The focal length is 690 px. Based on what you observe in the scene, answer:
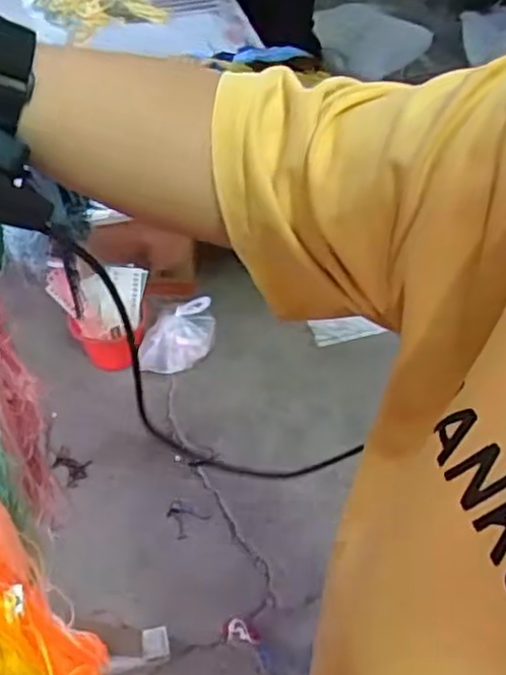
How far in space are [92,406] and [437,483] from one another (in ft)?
5.880

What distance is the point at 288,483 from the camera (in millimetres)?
1609

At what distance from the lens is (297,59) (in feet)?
5.053

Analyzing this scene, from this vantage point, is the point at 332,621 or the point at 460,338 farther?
the point at 332,621

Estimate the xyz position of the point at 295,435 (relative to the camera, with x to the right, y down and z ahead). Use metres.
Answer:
(0.101, 0.244, 1.738)

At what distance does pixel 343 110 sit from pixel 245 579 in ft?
4.191

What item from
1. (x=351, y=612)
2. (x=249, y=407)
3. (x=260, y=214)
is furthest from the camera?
(x=249, y=407)

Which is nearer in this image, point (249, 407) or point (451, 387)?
point (451, 387)

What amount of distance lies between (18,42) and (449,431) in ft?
0.926

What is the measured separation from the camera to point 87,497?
62.94 inches

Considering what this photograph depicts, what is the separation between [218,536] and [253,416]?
13.62 inches

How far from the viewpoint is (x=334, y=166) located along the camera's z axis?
0.311 meters

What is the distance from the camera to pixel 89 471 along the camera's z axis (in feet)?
5.534

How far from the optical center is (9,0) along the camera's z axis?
2465mm

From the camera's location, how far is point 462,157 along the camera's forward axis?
0.268 metres

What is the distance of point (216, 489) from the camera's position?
1.616m

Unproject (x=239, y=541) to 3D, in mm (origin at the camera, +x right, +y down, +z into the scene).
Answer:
(-32, 444, 1515)

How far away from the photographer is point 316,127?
327 millimetres

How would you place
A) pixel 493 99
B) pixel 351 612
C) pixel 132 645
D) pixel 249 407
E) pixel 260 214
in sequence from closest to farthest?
pixel 493 99, pixel 351 612, pixel 260 214, pixel 132 645, pixel 249 407

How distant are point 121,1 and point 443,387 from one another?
2.238m

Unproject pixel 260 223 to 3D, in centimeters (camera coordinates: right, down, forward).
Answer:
(0.3, -5.6, 34.5)

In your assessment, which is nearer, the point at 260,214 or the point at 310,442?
the point at 260,214

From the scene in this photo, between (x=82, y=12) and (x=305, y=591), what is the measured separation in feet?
6.048
